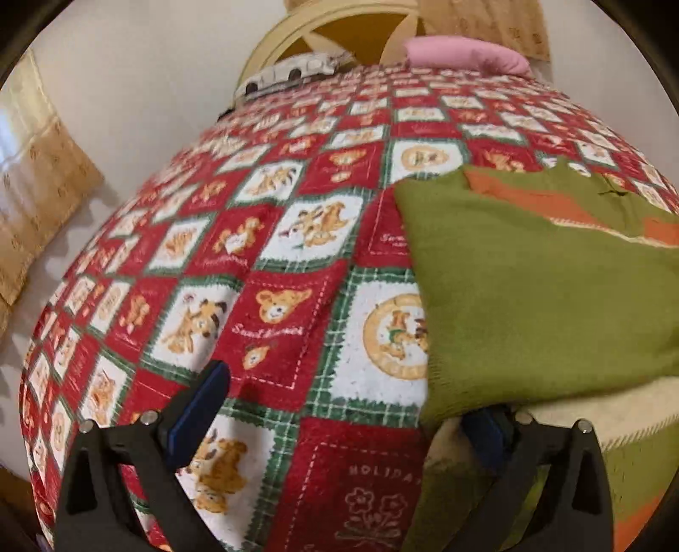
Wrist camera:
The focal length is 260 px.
Checking the spot at pixel (116, 195) against the spot at pixel (401, 327), the farther from the camera turns out to be the spot at pixel (116, 195).
The spot at pixel (546, 321) has a depth from the camera of 3.2 inches.
The actual distance between the spot at pixel (401, 327) and the spot at pixel (499, 351) is close to 2.2 inches.
From where the picture was taken, the spot at pixel (169, 129) is about 52.9 inches away.
